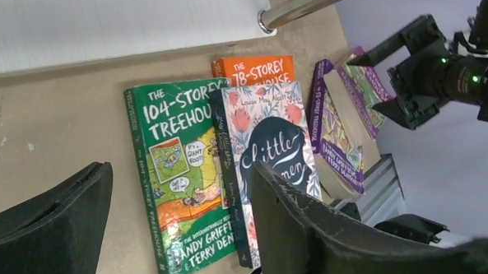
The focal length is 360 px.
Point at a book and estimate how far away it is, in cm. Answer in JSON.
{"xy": [170, 113], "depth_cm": 37.2}
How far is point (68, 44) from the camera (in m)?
0.272
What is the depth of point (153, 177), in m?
0.349
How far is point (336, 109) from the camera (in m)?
0.566
